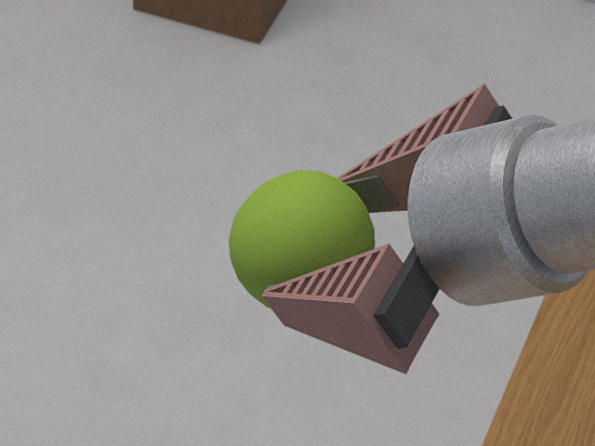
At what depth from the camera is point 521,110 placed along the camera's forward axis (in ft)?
8.344

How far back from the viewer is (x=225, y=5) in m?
2.584

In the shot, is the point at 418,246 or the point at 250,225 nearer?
the point at 418,246

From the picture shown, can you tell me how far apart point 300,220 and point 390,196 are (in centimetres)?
5.2

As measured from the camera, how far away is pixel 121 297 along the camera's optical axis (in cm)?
230.7

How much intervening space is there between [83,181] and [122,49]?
23.4 centimetres

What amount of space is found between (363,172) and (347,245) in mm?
43

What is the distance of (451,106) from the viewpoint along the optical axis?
35.73 inches

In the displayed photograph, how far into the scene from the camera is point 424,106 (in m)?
2.542

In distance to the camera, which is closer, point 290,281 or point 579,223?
point 579,223

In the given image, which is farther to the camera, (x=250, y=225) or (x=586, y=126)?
(x=250, y=225)

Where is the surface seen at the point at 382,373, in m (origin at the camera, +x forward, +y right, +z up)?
(2.243, 0.089, -0.158)

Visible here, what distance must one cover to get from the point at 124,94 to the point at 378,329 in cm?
174.0

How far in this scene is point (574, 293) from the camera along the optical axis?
4.114 ft

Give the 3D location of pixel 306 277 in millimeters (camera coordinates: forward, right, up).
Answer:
(873, 4, -22)

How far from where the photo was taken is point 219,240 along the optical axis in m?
2.374

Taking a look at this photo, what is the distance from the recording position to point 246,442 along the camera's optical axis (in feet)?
7.124

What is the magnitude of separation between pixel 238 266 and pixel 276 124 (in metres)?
1.612

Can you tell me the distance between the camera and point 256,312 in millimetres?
2298

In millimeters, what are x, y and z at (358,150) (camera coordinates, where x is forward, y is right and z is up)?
(2485, 71, 85)

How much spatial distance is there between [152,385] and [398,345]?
4.623ft
